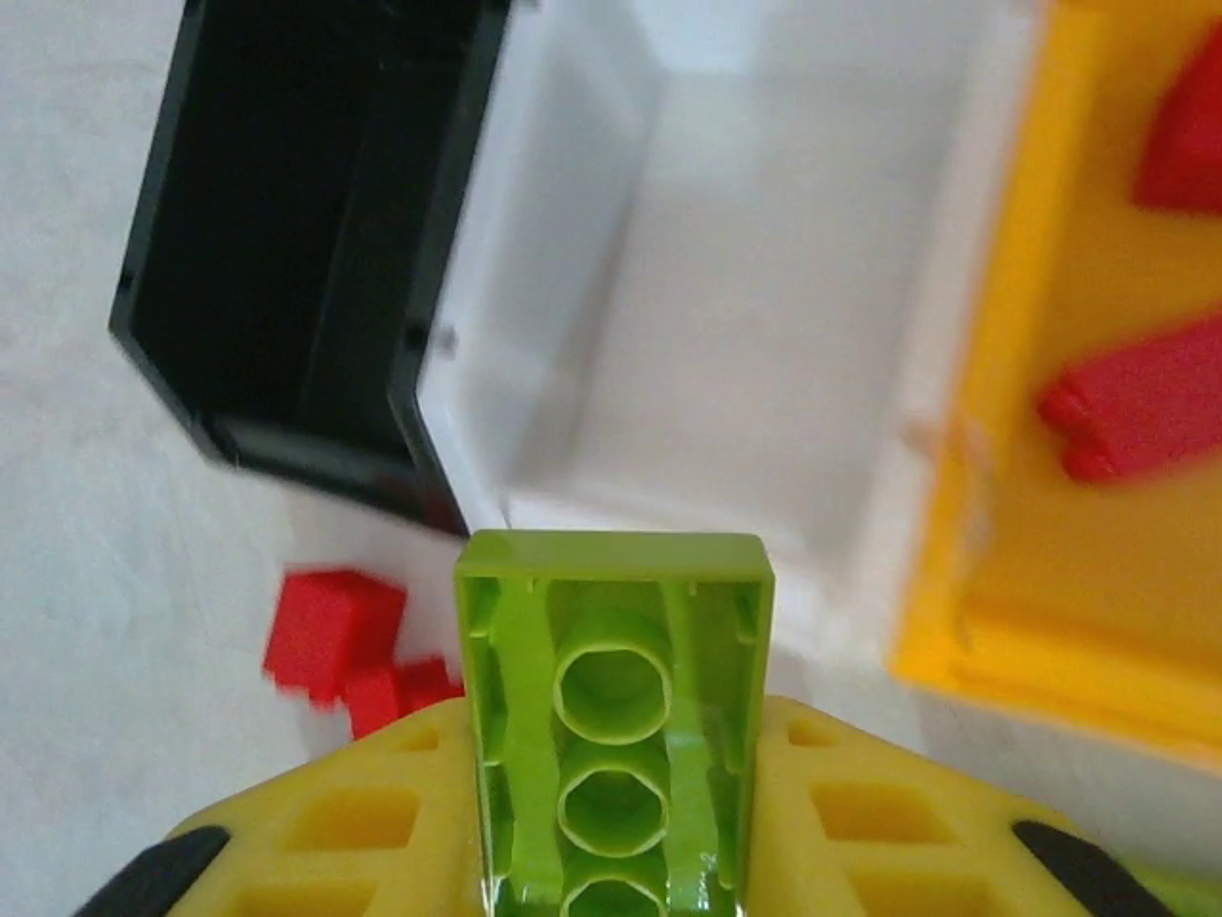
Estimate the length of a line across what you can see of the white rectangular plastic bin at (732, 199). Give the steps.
Real size ≈ 12.0 cm
Opposite edges: (464, 214), (962, 339)
Apparent size = √((962 - 464)² + (339 - 214)²) = 513 px
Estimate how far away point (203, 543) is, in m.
0.320
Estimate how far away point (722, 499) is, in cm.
23.7
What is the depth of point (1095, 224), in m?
0.203
